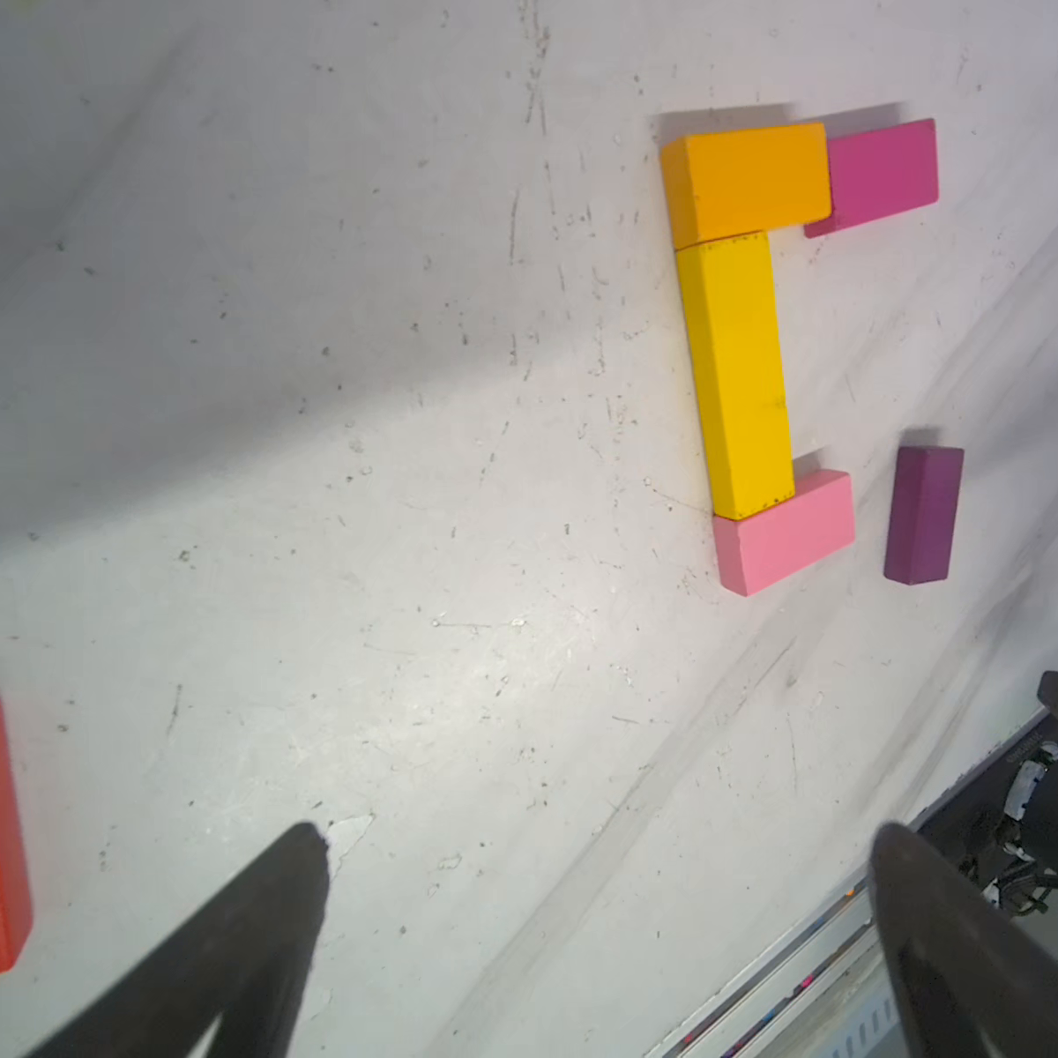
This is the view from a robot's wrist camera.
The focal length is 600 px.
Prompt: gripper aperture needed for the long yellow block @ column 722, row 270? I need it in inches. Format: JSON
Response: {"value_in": 1.3}

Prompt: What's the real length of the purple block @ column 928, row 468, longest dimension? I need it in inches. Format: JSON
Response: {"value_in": 2.3}

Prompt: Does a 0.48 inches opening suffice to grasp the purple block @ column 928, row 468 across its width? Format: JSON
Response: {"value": false}

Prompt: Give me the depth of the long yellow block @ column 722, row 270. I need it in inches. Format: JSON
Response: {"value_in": 7.8}

